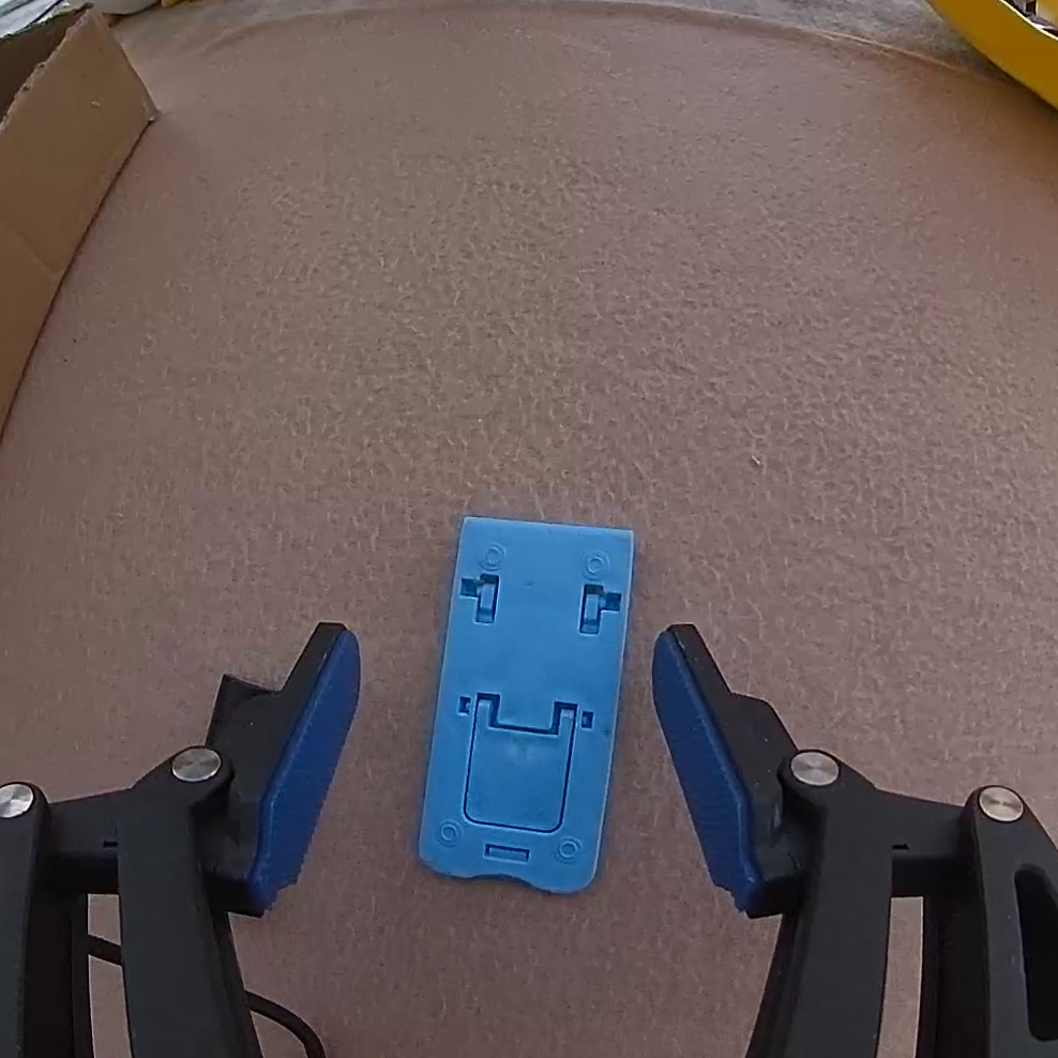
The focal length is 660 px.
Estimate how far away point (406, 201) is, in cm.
18.7
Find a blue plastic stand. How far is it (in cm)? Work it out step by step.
Position in the image: (527, 711)
Endpoints: (439, 691), (616, 714)
Apparent size = √((616 − 439)² + (714 − 691)²) = 178 px
True size ≈ 3.6 cm
Distance = focal length × true size ÷ apparent size = 660 × 3.6 ÷ 178 = 13.3 cm
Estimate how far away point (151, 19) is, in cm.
28.2
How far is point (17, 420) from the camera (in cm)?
17.7
